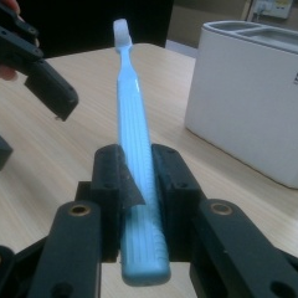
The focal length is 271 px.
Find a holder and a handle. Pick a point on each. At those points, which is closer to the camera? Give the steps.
Holder: at (275, 104), depth ~ 22.0 cm
Handle: at (129, 104), depth ~ 10.8 cm
Depths: 10.8 < 22.0
Closer to the camera: handle
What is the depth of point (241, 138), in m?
0.256
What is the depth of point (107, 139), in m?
0.291
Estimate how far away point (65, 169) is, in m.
0.249
